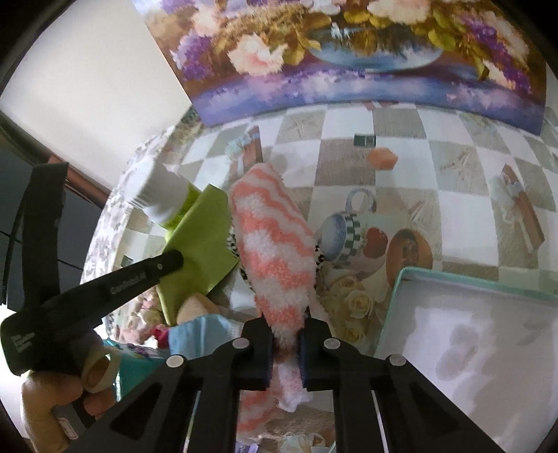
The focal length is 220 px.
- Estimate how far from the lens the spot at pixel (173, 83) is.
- roughly 33.4 centimetres
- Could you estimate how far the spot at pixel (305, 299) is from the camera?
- roughly 9.8 centimetres
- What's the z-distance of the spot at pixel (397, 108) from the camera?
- roughly 20.3 centimetres
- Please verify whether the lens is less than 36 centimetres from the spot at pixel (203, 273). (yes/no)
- yes
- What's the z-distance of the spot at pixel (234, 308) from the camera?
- roughly 19.7 centimetres
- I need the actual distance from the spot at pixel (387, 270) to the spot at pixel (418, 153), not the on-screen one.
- roughly 12.9 centimetres
